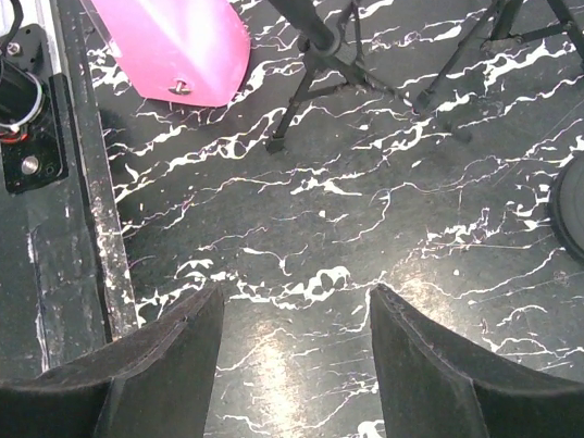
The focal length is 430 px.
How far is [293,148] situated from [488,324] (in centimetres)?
23.2

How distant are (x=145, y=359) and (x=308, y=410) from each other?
0.999 feet

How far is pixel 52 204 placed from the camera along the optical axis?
45.3cm

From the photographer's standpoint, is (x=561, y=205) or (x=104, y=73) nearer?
(x=561, y=205)

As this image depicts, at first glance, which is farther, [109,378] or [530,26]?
[530,26]

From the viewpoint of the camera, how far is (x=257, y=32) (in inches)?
17.70

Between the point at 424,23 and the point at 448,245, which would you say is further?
the point at 424,23

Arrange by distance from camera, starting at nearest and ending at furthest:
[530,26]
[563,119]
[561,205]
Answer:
[561,205] < [563,119] < [530,26]

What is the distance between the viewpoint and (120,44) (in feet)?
1.228

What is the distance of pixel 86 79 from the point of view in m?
0.481

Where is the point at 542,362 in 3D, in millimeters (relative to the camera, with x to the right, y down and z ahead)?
(198, 114, 326)

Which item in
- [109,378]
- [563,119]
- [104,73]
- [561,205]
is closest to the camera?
[109,378]

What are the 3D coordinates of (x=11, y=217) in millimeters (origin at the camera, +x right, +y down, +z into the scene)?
(-299, -1, 456)

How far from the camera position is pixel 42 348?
41.1 centimetres

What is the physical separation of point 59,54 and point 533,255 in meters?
0.539

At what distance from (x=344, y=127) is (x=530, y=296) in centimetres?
21.8

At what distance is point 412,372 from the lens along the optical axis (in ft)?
0.298

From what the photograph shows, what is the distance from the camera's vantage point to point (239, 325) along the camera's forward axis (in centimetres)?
38.1

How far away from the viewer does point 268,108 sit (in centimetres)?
42.7

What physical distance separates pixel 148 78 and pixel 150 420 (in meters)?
0.395

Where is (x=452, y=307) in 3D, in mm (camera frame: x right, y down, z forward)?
(134, 73, 349)

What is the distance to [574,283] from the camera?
1.099 feet

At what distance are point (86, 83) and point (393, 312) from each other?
1.576 ft
